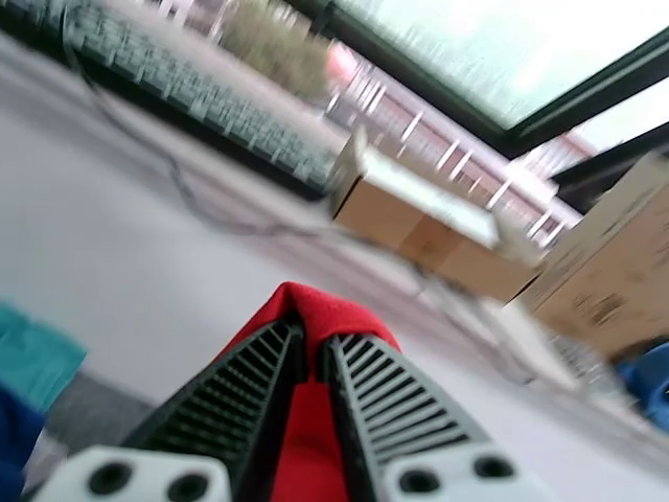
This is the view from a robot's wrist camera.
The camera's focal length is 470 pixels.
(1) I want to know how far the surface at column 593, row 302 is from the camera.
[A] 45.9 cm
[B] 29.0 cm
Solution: A
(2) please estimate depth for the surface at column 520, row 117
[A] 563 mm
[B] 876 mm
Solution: B
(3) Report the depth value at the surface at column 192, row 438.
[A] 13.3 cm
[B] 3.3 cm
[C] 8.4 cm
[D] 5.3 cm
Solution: C
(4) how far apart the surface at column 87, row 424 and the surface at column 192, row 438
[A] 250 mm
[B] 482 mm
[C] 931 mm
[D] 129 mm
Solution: B
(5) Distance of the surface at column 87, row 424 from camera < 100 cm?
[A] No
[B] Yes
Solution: B
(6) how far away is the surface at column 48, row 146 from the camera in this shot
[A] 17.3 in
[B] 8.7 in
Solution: A
